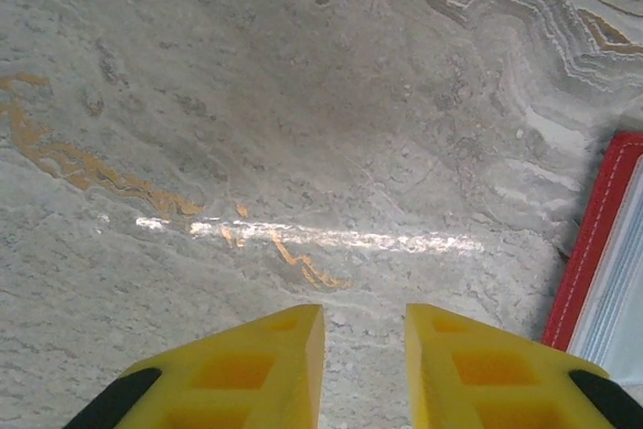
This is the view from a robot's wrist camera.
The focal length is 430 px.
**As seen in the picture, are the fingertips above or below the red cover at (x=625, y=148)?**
Below.

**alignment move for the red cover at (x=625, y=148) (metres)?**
Right: 0.085 m and up: 0.017 m.

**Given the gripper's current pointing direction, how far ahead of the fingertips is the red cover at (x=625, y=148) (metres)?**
0.060 m.

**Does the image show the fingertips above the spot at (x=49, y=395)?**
Yes.

